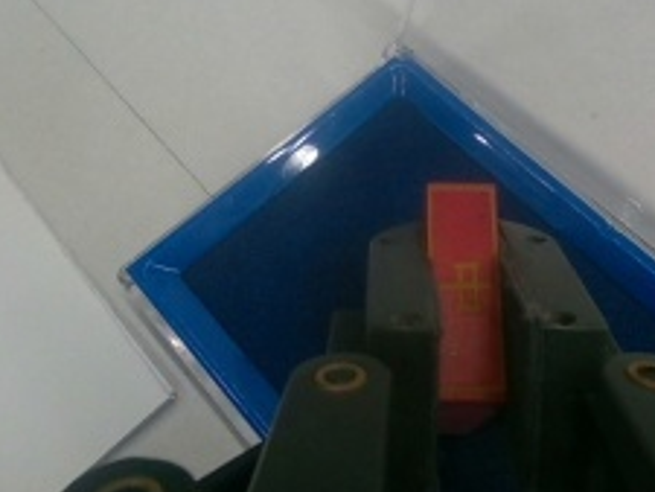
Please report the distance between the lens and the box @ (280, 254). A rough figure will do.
14 cm.

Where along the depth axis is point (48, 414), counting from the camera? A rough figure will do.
15 cm.

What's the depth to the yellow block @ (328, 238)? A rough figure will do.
The camera can't see the yellow block from here.

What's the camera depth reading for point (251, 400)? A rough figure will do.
13 cm.

